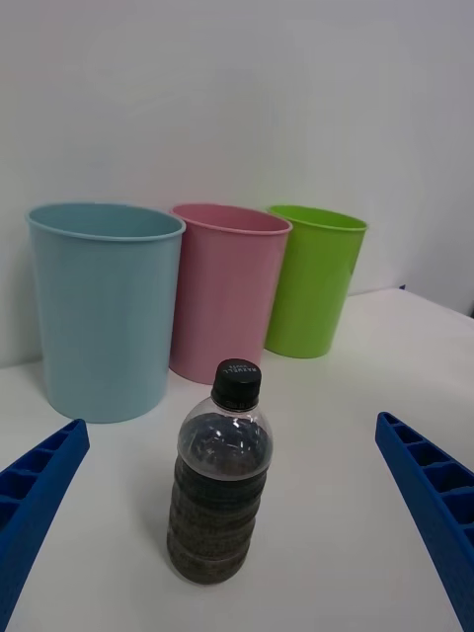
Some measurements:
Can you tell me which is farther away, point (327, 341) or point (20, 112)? point (327, 341)
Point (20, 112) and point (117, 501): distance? around 41.9 cm
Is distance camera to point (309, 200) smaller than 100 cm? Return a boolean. true
